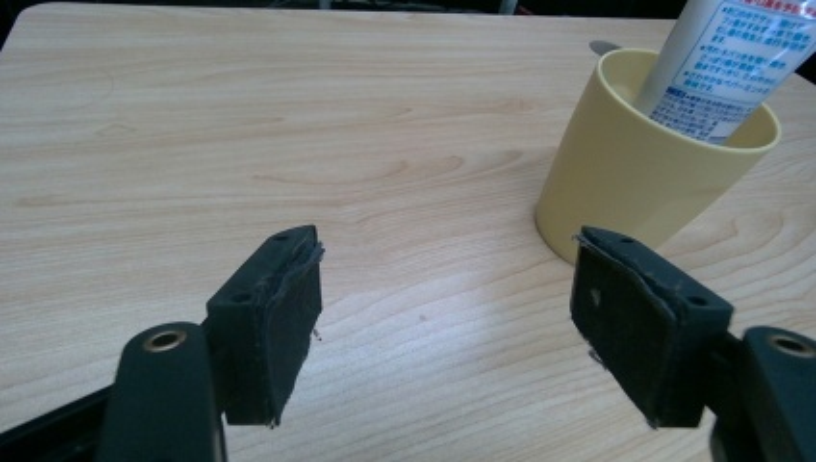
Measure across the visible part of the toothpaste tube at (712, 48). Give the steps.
Physical span ≈ 4.8 cm
Opposite edges: (673, 28), (779, 83)
Span in the image = sqrt((779 - 673)^2 + (83 - 28)^2) = 119 px
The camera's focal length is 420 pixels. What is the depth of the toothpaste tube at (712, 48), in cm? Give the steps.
Depth = focal length * physical span / span in the image = 420 * 4.8 / 119 = 16.9 cm
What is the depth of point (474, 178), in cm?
28.9
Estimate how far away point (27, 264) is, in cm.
19.6
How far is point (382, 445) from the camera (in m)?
0.173
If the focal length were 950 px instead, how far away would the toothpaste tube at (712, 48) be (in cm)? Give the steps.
Depth = focal length * physical span / span in the image = 950 * 4.8 / 119 = 38.3 cm
